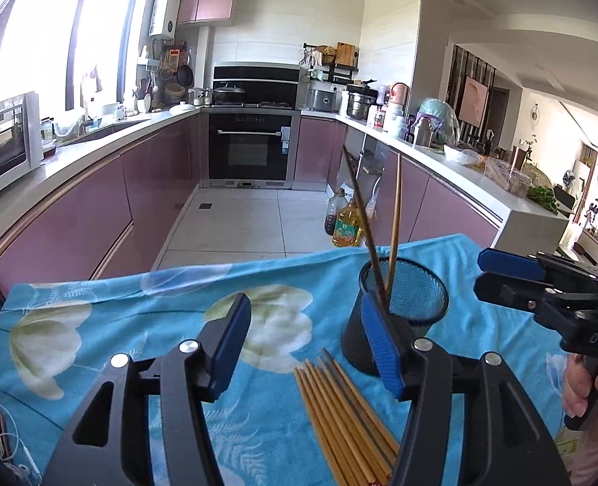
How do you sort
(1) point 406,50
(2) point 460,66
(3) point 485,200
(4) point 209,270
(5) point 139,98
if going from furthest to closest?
(2) point 460,66, (5) point 139,98, (1) point 406,50, (3) point 485,200, (4) point 209,270

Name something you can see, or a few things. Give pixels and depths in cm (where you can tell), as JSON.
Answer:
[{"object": "black mesh cup", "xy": [420, 296]}, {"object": "dark chopstick", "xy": [360, 207]}, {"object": "pale chopstick", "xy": [396, 215]}, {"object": "blue flowered cloth", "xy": [139, 336], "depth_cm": 22.5}, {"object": "white earphone cable", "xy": [3, 438]}]

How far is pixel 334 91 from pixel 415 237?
1895 millimetres

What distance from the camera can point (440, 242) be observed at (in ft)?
1.54

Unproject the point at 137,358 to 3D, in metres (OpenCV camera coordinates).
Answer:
(-0.170, 0.122, 0.202)

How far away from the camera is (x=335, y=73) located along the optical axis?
227.3 centimetres

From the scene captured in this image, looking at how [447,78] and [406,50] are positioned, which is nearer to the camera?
[406,50]

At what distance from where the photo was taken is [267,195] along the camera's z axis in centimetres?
232.6

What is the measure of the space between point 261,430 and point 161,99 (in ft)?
8.94

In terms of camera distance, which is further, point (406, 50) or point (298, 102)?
point (298, 102)

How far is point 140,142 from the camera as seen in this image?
0.94m

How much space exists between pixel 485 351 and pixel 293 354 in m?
0.25

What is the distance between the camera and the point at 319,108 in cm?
217.8

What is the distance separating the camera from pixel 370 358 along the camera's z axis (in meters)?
0.22

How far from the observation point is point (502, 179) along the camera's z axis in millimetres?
697

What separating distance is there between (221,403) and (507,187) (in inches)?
40.71

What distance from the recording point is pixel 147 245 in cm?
113.6

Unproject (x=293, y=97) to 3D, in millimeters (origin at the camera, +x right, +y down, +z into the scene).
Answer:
(-61, -1515, 2305)
